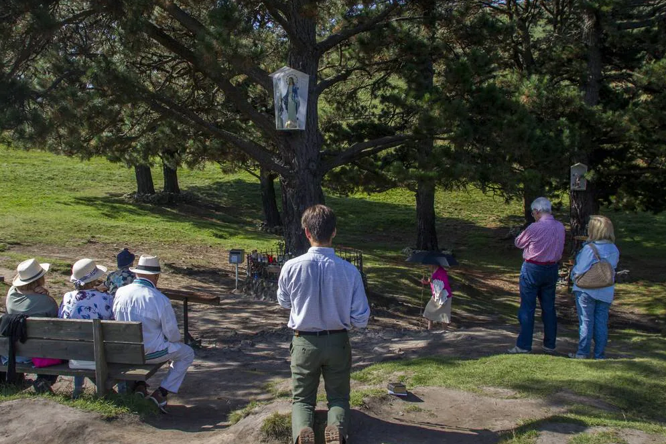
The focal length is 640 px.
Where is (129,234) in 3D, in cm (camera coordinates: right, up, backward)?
(-524, -31, -1622)

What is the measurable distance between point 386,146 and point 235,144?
9.16 ft

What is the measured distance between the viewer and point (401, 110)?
43.5 feet

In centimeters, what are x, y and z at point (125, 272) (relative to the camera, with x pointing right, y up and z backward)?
(-215, -53, -651)

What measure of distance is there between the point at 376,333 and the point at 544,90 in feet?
23.1

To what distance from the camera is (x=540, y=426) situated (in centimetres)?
446

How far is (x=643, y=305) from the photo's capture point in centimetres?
1422

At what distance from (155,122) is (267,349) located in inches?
212

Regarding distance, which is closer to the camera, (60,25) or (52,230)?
(60,25)

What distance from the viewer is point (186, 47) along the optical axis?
10.9 m

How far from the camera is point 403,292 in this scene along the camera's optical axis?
1306 centimetres

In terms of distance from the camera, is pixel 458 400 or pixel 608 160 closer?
pixel 458 400

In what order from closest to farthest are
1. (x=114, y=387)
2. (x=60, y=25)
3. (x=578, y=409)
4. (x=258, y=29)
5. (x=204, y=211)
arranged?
(x=578, y=409) < (x=114, y=387) < (x=60, y=25) < (x=258, y=29) < (x=204, y=211)

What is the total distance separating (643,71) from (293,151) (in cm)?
867

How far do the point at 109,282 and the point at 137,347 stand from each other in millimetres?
1768

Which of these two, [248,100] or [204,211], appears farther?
[204,211]

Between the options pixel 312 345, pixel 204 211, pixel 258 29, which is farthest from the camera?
pixel 204 211

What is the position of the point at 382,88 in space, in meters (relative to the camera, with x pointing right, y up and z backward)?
(1.05, 2.83, -13.56)

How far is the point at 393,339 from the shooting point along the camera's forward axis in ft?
29.9

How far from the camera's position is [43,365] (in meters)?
5.46

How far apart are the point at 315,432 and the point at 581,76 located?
1436 cm

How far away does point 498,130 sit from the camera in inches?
419

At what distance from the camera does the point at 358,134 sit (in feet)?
44.2
